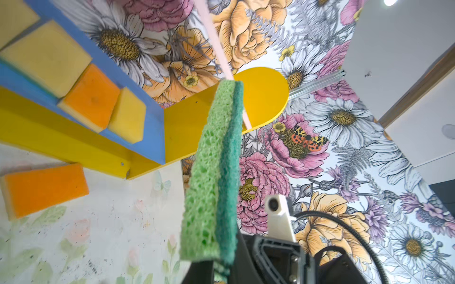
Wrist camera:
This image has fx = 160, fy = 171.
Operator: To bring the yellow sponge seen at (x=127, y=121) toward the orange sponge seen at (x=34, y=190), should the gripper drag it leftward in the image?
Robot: yes
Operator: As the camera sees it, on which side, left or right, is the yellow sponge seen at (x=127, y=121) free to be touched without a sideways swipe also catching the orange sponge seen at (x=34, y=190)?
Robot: right
